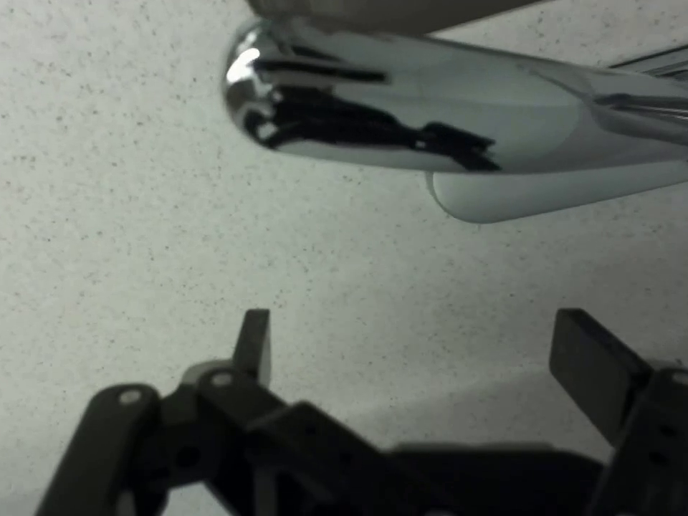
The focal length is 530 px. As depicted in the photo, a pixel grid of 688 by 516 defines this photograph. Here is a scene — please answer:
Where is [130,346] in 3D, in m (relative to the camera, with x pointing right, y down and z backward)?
(-0.123, 0.051, -0.295)

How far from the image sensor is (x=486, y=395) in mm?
341

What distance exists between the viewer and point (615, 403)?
133 millimetres

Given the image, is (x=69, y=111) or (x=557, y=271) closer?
(x=69, y=111)

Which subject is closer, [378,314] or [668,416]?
[668,416]

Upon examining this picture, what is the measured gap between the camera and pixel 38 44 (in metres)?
0.213

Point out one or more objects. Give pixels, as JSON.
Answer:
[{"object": "arched spout", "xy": [454, 100]}]

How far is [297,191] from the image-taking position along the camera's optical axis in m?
0.261

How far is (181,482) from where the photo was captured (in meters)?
0.114

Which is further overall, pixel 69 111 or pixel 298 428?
pixel 69 111

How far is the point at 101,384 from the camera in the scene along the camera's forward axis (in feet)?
1.004

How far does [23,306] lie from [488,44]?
26.8 cm

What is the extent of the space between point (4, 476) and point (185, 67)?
29.5 centimetres

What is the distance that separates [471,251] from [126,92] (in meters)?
0.190

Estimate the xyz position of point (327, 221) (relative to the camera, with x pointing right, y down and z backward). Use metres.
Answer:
(-0.009, -0.019, -0.271)

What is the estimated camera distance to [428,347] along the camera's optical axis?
32.0 cm

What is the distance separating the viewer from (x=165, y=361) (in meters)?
0.304

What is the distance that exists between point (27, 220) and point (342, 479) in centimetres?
23.7
